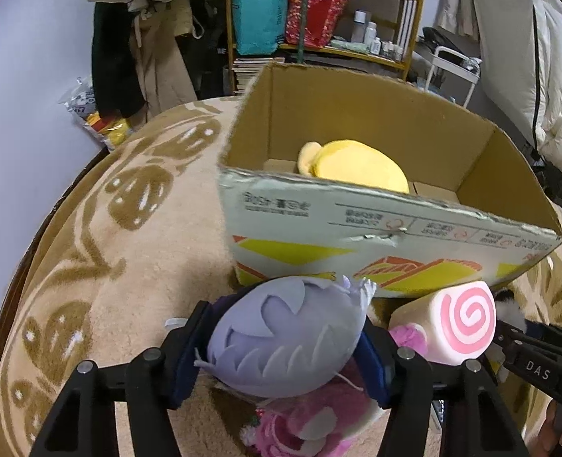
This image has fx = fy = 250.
I need to know if the pink-swirl roll cushion is closer than 10 inches to the camera.
Answer:
yep
Of the yellow plush and the point at (395, 197), which lies nearer to the camera?
Answer:
the point at (395, 197)
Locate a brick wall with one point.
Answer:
no brick wall in this image
Locate the lavender plush with one point.
Answer:
(288, 340)
